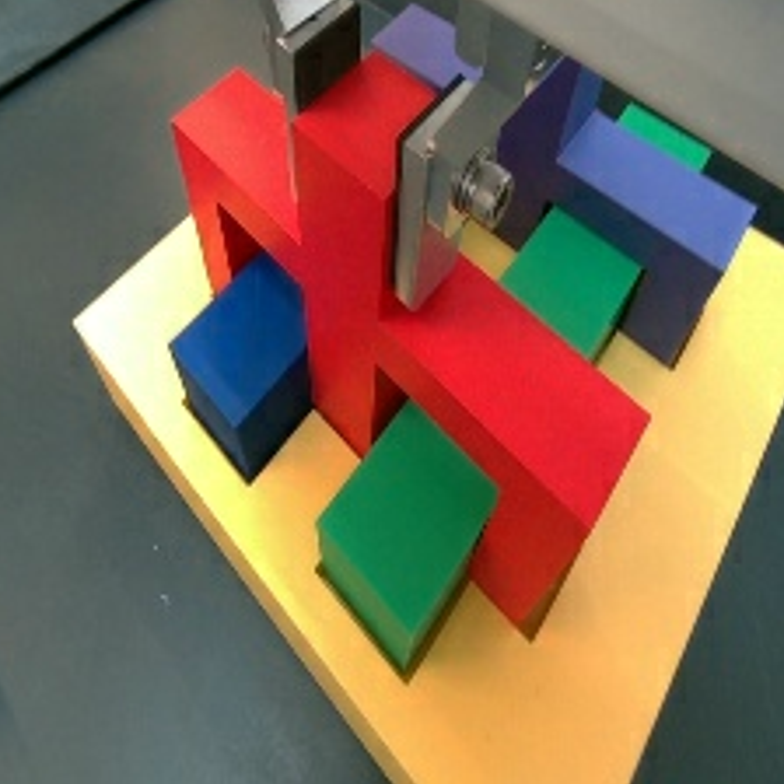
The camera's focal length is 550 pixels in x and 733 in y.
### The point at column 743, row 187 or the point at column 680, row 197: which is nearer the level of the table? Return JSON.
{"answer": "point at column 743, row 187"}

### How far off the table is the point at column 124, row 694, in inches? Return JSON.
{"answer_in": 0.0}

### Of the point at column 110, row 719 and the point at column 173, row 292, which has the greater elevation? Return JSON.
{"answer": "point at column 173, row 292"}

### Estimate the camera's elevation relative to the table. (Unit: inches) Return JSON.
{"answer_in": 9.3}

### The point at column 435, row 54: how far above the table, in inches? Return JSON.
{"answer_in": 3.8}

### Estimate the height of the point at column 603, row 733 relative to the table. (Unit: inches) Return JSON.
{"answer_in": 2.1}

